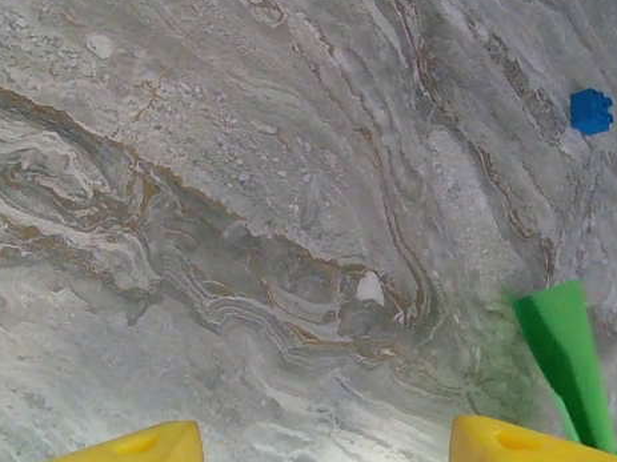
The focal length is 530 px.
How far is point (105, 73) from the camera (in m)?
0.22
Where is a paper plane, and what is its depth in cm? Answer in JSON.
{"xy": [567, 348], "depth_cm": 38.1}
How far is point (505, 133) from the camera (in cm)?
40.0
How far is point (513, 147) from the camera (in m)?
0.41
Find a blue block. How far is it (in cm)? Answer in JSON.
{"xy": [591, 111], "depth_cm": 46.0}
